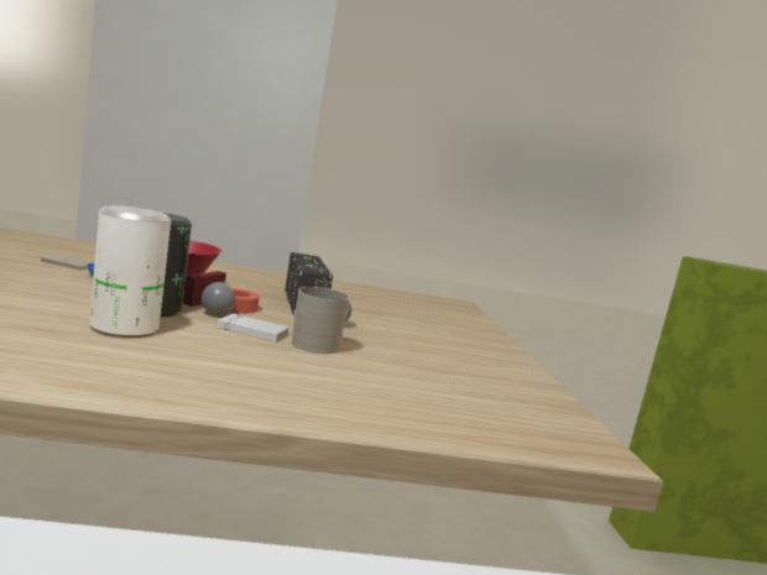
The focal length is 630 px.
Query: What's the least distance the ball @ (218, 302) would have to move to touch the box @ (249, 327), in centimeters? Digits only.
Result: 1.0
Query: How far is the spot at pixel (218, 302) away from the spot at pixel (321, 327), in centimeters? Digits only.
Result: 14.1
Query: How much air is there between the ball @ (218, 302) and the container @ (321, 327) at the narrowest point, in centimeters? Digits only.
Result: 9.0
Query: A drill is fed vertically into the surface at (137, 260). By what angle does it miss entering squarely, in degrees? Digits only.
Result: 90
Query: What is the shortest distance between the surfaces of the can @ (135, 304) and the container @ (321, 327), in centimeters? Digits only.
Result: 13.9
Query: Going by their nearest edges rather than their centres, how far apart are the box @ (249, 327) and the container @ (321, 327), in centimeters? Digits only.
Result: 1.1
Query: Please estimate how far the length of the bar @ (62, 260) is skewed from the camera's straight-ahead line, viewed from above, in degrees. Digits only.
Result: 82
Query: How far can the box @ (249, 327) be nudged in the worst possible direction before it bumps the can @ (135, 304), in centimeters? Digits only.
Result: 6.7
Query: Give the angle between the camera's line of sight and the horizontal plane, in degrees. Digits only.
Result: 11
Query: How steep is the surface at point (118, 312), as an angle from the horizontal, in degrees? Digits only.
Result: 90
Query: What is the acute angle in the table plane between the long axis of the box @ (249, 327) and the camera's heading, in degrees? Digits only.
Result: 79
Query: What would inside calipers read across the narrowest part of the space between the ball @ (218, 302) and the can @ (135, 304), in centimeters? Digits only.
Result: 7.7
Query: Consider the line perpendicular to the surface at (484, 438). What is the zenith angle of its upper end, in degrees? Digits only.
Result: 0
